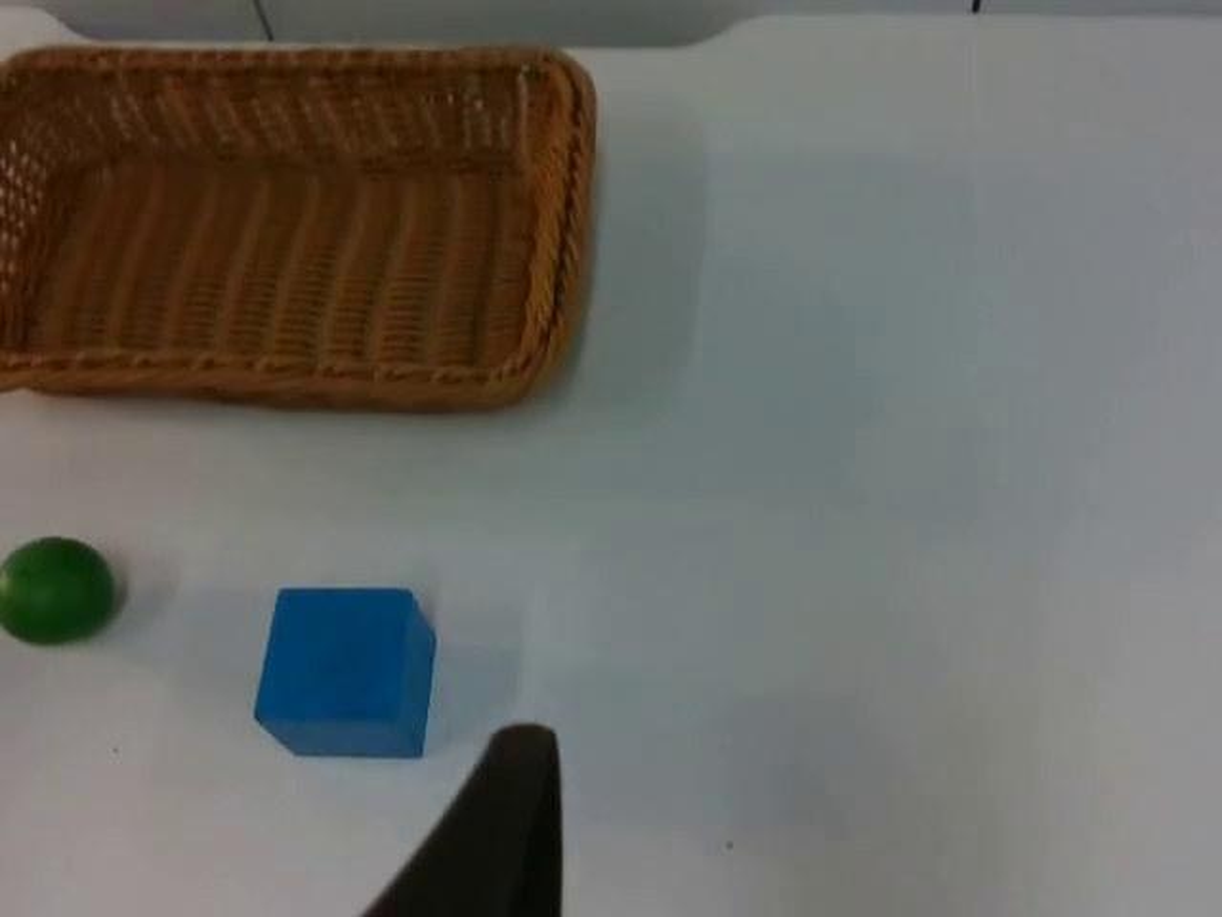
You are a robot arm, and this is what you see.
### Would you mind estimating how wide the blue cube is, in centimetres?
around 6.3 centimetres

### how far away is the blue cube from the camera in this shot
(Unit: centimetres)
around 40.3 centimetres

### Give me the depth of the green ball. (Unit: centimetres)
around 44.4 centimetres

